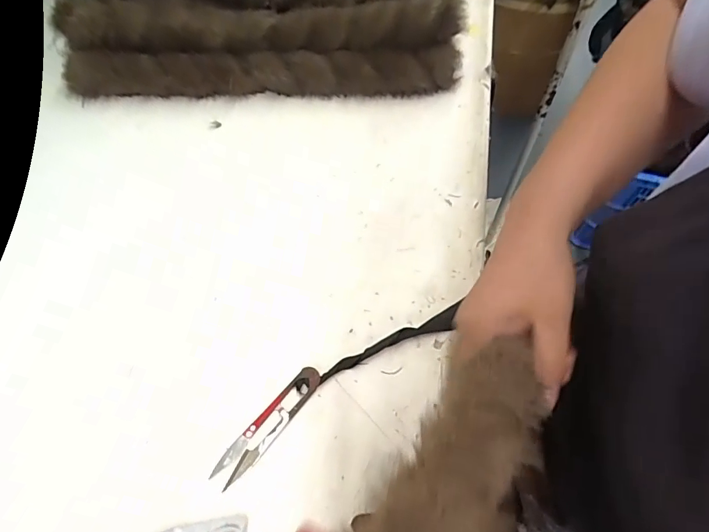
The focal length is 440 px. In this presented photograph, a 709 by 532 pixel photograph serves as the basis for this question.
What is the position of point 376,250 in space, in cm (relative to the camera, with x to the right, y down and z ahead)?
(1.9, -1.3, 38.3)

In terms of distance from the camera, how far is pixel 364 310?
0.36 meters

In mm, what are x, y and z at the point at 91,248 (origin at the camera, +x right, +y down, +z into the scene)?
(-270, -18, 452)

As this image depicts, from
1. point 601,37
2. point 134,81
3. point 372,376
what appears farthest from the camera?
point 601,37

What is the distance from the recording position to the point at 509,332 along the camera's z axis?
10.56 inches

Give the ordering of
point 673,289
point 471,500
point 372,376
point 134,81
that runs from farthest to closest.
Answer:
point 134,81 → point 372,376 → point 673,289 → point 471,500

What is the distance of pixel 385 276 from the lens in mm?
370

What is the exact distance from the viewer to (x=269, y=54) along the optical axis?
43.7 cm

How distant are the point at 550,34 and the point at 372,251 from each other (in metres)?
1.08

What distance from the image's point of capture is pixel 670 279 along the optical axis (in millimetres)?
210

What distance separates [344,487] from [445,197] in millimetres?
250

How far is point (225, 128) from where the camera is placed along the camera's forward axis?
45.6 cm

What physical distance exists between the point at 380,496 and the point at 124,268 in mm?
334

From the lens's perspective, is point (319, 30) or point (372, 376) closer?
point (372, 376)

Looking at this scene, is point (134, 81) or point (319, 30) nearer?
point (319, 30)

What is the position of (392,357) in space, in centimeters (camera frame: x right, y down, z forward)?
(2.9, 7.0, 33.7)

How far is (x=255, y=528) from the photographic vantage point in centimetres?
29.0

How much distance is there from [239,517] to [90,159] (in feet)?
1.27

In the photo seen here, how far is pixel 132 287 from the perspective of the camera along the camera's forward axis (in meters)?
0.45

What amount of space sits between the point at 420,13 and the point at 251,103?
0.19m

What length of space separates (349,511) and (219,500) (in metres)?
0.09

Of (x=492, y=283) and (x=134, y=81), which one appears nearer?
(x=492, y=283)

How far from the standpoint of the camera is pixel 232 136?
45.4cm
